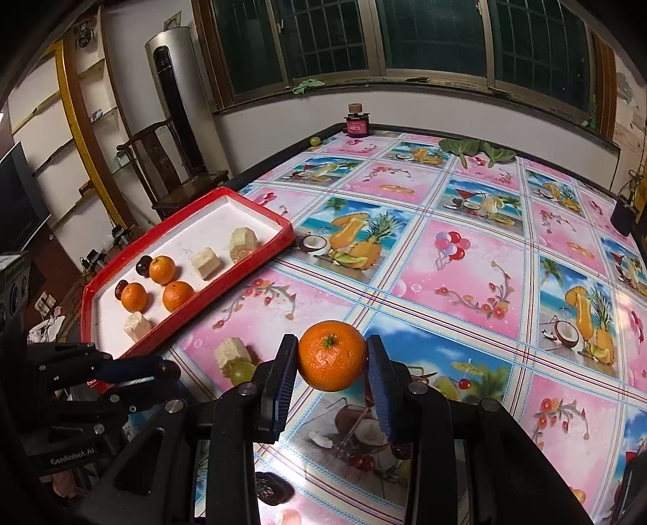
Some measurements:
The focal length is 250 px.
Would you mind estimating how wide the orange seen at (333, 354) is? Reply in plain English.
Roughly 3.1 cm.
As seen in the photo, which lies farther from the camera: the dark fruit seen at (142, 265) or the orange seen at (333, 354)? Reply in plain English.
The dark fruit is deeper.
